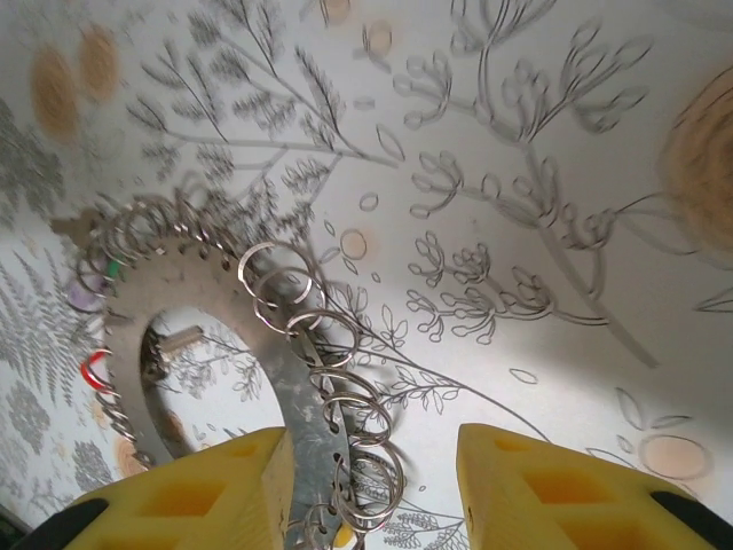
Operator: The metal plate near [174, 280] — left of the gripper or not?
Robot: Yes.
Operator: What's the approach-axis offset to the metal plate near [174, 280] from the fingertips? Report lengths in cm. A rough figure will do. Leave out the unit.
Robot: 9
